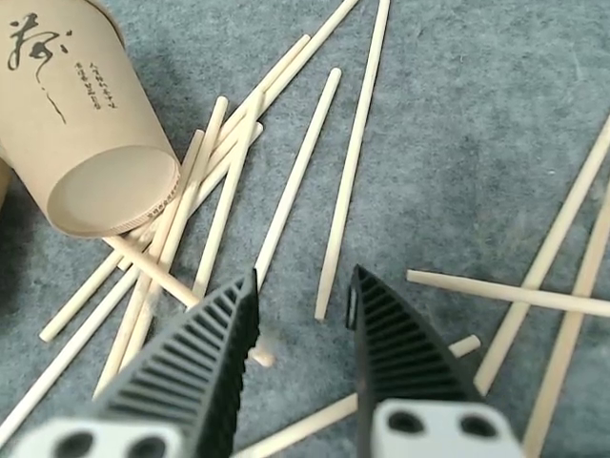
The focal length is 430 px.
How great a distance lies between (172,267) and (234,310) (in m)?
0.09

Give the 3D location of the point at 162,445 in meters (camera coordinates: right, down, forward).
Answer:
(-0.022, 0.034, 0.069)

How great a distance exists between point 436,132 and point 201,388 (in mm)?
162

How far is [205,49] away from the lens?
0.781ft

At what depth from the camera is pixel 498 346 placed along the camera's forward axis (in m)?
0.16

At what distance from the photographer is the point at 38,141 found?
0.15 metres

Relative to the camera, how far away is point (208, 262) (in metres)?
0.18

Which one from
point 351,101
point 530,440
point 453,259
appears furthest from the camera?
point 351,101

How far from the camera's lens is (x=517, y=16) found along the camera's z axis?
22.2 cm

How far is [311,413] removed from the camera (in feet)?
0.53

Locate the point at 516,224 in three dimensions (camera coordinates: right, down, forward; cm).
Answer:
(8.9, -0.2, 18.1)

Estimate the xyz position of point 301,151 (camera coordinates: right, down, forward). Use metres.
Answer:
(-0.001, -0.037, 0.202)

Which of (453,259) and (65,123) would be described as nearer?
(65,123)

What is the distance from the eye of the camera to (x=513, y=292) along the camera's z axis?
0.539 ft

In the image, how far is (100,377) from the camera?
0.18 m

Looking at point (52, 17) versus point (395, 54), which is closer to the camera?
point (52, 17)

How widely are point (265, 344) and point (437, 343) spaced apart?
96 mm

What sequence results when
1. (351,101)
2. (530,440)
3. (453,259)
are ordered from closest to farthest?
(530,440)
(453,259)
(351,101)

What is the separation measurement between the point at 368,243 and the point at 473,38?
4.86 inches

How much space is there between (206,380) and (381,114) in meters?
0.16

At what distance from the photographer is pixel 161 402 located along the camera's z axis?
0.08 metres

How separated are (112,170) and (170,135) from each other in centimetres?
6.6

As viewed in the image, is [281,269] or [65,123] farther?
[281,269]
